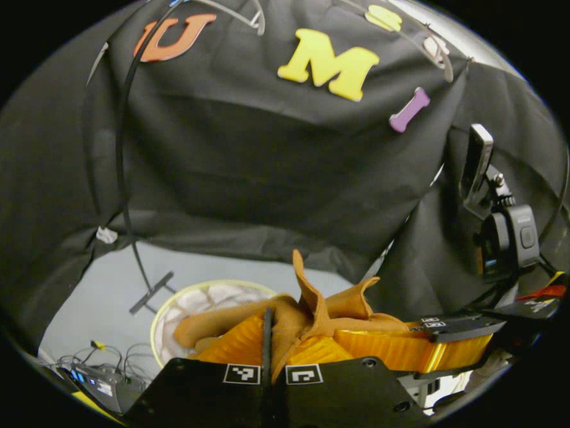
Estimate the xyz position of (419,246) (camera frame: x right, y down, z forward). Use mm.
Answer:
(676, 176, 870)

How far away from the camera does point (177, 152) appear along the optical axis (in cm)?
70.6

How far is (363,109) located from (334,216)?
1.993ft

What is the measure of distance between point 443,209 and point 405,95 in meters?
0.632

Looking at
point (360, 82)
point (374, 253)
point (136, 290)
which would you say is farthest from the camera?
point (374, 253)

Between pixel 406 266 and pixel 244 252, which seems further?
pixel 244 252

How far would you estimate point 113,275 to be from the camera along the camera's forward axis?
0.770 meters

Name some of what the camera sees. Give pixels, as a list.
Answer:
- laundry hamper (172, 305)
- brown garment (318, 308)

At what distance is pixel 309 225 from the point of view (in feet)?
3.567

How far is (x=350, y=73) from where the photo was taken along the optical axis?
22.17 inches

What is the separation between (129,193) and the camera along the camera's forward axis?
0.794 m

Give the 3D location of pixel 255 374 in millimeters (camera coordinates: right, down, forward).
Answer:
(-12, 72, 57)

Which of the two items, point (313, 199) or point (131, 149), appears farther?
point (313, 199)

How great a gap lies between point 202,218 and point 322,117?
78.2 centimetres

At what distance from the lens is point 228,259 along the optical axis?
1.123m

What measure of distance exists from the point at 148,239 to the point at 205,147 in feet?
2.391

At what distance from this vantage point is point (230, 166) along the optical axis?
791mm

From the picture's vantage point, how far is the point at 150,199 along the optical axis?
0.849m
